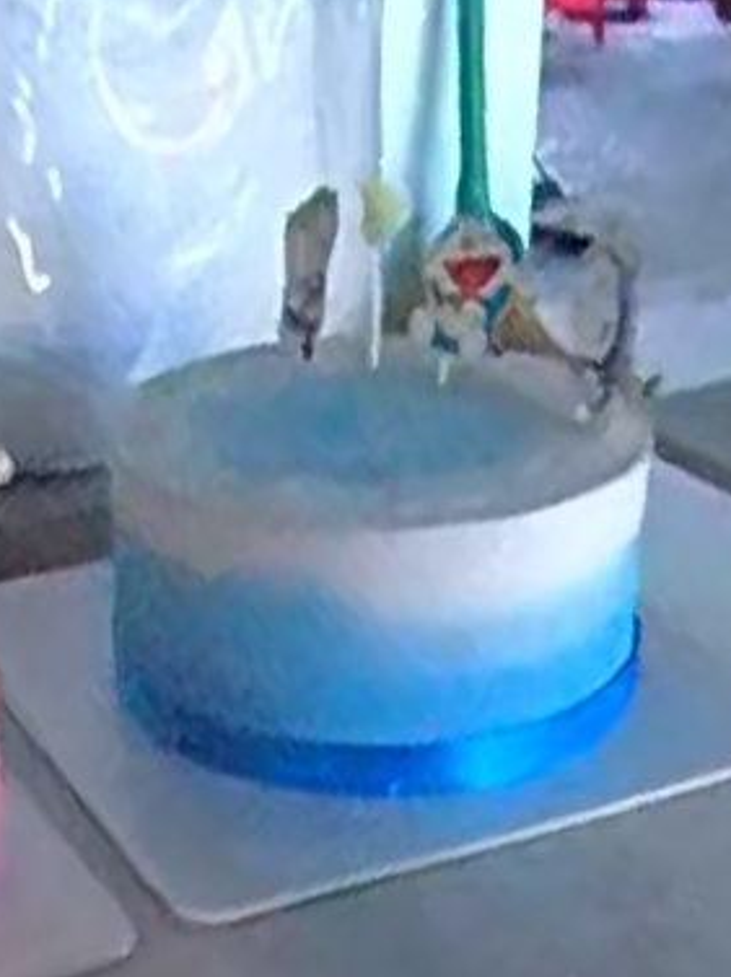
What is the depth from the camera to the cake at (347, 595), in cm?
72.9
